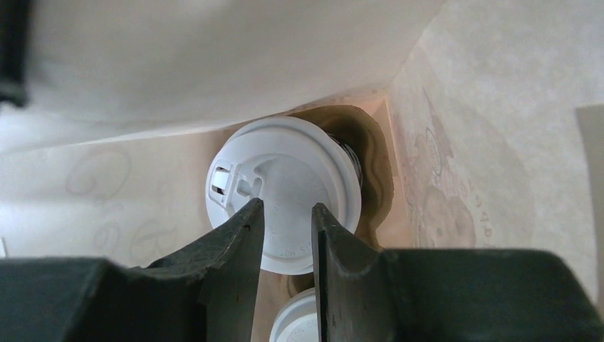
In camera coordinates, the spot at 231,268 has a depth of 0.084 m.
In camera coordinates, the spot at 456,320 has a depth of 0.030 m.
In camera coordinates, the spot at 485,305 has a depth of 0.031 m.
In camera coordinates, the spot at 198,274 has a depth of 0.059 m.
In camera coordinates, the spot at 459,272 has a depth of 0.033 m.
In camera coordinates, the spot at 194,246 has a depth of 0.089 m.
